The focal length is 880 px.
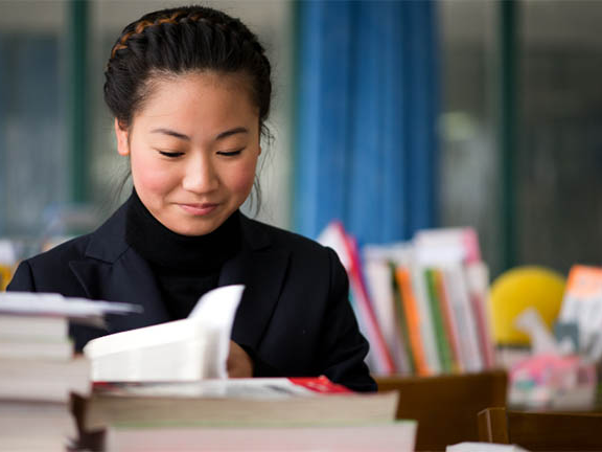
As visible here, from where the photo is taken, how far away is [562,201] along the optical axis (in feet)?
20.0

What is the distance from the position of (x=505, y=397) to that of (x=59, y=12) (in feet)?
14.2

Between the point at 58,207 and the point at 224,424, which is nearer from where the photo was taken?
the point at 224,424

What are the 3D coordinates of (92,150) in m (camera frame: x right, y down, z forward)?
(-1.28, -0.47, 5.41)

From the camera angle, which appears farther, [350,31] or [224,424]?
[350,31]

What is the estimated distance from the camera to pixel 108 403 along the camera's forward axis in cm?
63

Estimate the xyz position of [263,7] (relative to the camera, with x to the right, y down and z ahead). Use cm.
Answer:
(-24, -141, 571)

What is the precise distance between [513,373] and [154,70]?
1714mm

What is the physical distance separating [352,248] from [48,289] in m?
1.30

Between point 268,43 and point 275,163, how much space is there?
4015 mm

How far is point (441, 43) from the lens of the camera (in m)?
5.65

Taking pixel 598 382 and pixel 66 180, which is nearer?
pixel 598 382

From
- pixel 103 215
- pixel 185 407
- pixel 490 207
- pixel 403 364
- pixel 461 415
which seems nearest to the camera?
pixel 185 407

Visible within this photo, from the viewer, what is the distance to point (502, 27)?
5955 mm

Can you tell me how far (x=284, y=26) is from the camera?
18.5 ft

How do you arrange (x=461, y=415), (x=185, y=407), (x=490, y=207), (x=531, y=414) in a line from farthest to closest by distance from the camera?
(x=490, y=207), (x=461, y=415), (x=531, y=414), (x=185, y=407)

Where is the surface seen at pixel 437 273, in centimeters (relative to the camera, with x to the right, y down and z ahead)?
(37, 13, 240)

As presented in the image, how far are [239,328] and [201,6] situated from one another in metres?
0.50

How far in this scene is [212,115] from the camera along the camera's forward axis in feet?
3.56

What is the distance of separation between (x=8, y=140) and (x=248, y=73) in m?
4.56

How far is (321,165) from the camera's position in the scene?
16.9 ft

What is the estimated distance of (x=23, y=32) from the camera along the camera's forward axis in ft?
17.8

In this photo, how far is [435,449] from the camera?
1.77m
